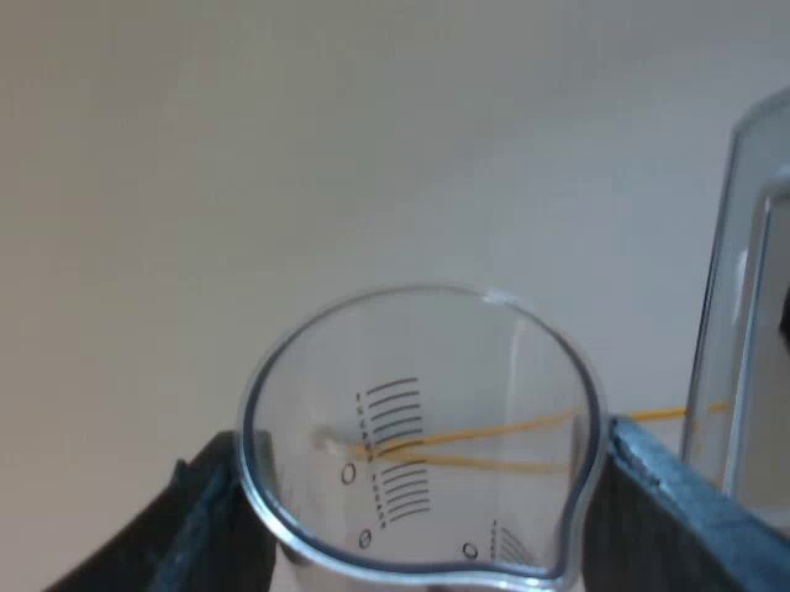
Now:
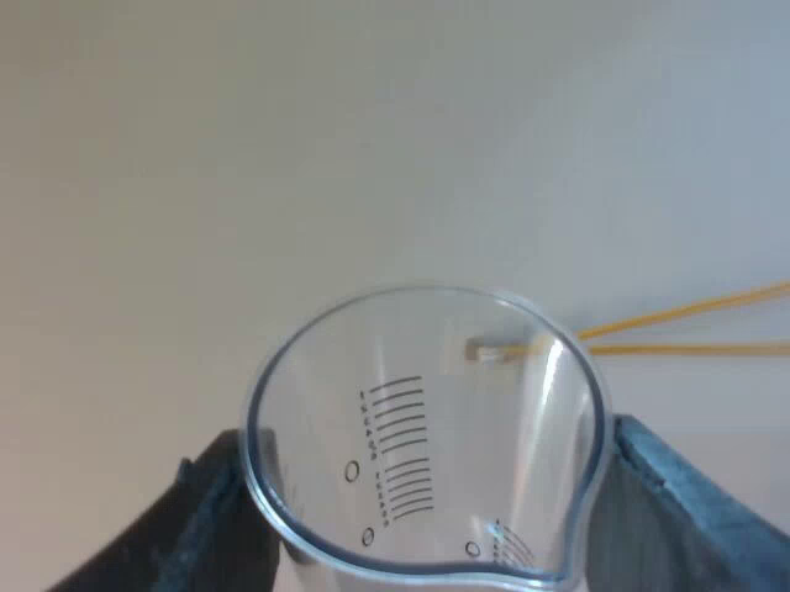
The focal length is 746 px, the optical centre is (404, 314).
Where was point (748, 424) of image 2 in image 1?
hidden
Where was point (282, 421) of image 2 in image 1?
moved
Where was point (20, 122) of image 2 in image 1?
out of view
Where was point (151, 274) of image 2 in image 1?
out of view
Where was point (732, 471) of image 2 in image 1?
out of view
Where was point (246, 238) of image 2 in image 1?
[58, 297]
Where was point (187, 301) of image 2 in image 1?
out of view
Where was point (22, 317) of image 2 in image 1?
out of view
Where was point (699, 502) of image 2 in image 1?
on the gripper
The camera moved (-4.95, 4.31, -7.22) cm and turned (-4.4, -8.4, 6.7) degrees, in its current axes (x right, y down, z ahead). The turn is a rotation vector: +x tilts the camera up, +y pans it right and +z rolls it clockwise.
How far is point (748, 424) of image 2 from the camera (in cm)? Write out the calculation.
In image 1: hidden, so can't triangulate
Depth ≈ 102.7 cm
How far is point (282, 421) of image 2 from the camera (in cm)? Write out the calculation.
In image 1: it moved, so can't triangulate
Depth ≈ 11.8 cm
